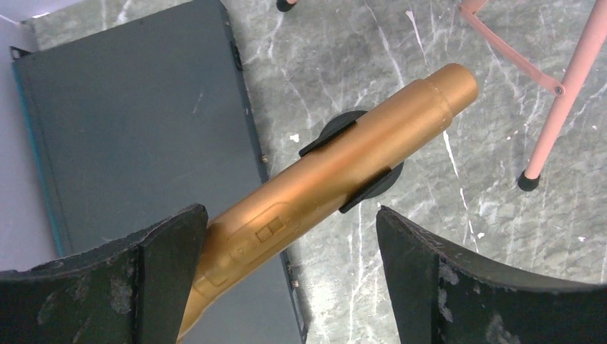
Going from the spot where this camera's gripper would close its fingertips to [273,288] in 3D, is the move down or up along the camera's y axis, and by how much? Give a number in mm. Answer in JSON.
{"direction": "down", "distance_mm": 119}

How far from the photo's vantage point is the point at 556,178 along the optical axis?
36.3cm

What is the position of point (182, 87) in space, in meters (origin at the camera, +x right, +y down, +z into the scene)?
(-0.144, -0.104, 0.371)

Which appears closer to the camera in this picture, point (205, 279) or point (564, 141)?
point (205, 279)

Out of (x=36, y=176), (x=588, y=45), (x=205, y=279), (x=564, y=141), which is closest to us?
(x=205, y=279)

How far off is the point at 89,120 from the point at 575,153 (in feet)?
1.946

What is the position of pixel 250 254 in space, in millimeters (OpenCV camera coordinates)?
(-25, 37, 144)

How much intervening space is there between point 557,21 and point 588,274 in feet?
0.985

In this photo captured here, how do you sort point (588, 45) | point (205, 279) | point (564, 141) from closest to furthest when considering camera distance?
point (205, 279), point (588, 45), point (564, 141)

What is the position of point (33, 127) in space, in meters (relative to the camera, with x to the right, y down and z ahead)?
(-0.351, -0.060, 0.399)

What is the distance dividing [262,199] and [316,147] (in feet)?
0.123

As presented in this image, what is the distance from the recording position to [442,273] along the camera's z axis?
80 millimetres

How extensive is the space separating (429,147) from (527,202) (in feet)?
0.437

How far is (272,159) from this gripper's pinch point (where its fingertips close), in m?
0.261

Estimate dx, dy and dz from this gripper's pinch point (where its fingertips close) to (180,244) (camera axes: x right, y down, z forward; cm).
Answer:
(-4.1, 0.9, -3.2)

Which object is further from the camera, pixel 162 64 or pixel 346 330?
pixel 346 330

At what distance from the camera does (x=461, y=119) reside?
0.374 m

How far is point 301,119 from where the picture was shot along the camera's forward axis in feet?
1.307

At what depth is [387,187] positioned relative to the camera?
0.384m

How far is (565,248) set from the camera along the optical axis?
1.196 feet

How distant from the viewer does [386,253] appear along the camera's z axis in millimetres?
130

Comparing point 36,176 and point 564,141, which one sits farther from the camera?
point 36,176

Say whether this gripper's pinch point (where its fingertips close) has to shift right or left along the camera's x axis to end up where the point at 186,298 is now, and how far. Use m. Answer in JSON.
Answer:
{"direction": "left", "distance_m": 0.041}

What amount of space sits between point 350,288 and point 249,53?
0.333m

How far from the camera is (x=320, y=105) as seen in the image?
0.395m

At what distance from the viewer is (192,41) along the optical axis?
36.7 centimetres

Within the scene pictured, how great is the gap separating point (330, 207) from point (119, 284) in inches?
3.74
